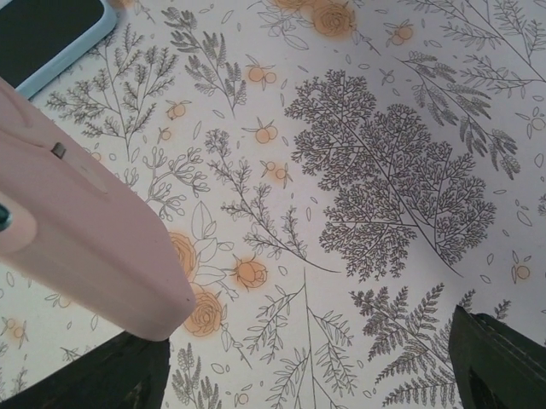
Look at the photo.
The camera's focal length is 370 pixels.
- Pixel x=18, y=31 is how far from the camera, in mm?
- about 300 mm
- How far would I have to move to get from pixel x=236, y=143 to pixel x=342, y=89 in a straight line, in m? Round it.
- about 0.08 m
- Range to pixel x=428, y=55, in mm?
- about 238 mm
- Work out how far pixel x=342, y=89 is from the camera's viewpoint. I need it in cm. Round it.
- about 25 cm
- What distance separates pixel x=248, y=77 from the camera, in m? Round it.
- about 0.26 m
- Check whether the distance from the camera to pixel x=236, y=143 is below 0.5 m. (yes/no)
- yes
